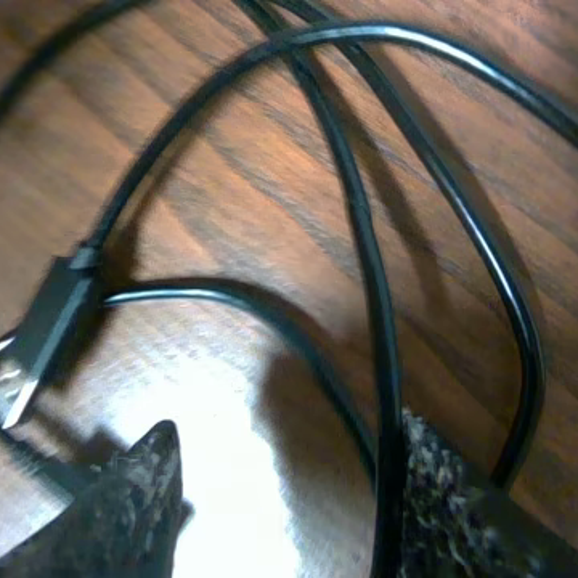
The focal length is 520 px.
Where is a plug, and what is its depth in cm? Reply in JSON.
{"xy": [42, 354], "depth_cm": 12.2}
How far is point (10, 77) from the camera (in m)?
0.141
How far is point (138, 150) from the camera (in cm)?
13.2
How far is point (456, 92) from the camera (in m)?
0.118
